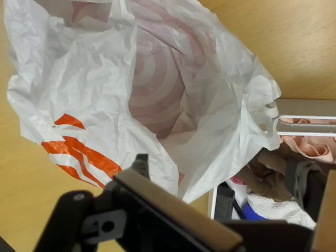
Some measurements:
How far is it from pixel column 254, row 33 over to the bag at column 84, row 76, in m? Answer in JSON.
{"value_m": 0.309}
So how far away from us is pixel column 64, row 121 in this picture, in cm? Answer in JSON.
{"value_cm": 30.8}
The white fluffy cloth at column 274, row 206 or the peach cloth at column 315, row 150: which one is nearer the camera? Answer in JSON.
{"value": "peach cloth"}
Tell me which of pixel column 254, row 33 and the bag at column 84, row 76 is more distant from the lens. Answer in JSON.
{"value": "pixel column 254, row 33"}
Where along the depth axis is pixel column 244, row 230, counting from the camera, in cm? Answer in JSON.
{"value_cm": 8.9}
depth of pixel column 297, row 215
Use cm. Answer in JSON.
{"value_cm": 49.5}
